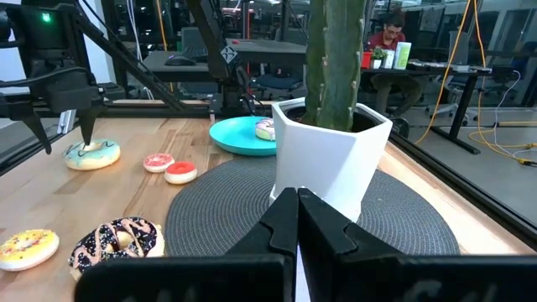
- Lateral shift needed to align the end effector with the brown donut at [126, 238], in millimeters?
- left 159 millimeters
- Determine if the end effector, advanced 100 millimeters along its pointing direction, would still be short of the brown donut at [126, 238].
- yes
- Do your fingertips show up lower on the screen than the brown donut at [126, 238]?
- no
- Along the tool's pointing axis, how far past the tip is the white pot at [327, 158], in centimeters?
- 17.8 centimeters
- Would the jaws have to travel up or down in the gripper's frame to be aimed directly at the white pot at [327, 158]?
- down
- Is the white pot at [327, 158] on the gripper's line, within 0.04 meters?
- no
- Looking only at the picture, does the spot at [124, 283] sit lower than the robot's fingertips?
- yes
